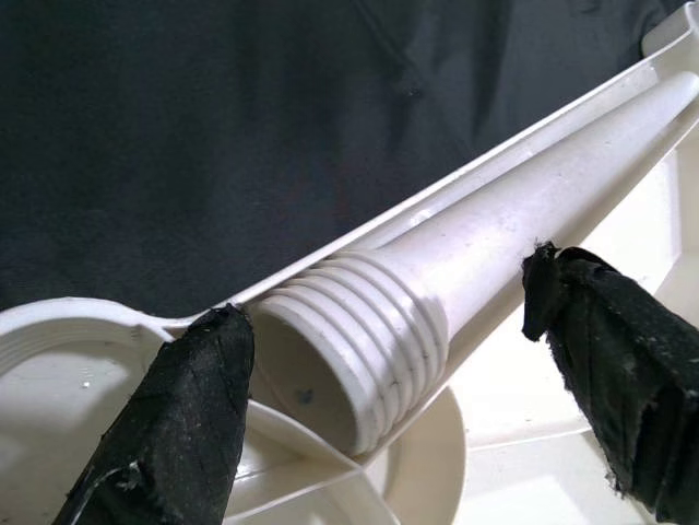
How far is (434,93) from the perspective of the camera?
22.3cm

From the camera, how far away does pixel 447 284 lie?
125 millimetres

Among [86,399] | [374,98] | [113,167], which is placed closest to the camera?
[86,399]

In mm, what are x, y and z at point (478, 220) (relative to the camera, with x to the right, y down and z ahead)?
(42, -12, 144)

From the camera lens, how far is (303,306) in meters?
0.10

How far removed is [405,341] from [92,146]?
0.372 feet

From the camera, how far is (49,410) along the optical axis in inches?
3.86

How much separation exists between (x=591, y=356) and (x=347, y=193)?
0.12 m

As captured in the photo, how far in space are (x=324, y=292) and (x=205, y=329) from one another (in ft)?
0.10

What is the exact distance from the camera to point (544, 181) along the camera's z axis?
0.545 ft

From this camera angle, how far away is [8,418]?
0.10 m

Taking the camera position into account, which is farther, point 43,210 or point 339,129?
point 339,129

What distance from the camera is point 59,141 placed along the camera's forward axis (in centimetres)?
13.3

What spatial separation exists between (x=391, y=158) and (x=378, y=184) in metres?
0.02

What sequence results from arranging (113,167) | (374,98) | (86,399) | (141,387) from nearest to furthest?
(141,387), (86,399), (113,167), (374,98)

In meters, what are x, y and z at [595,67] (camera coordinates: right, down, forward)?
(0.190, -0.148, 0.342)

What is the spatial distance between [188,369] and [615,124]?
220mm

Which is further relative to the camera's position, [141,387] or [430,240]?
[430,240]

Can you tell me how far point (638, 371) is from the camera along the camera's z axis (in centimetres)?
6.7

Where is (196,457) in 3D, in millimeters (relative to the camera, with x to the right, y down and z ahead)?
(-25, 32, 70)

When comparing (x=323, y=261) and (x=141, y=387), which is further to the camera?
(x=323, y=261)

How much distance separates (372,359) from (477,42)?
22.7 centimetres

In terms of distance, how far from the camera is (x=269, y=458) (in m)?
0.12
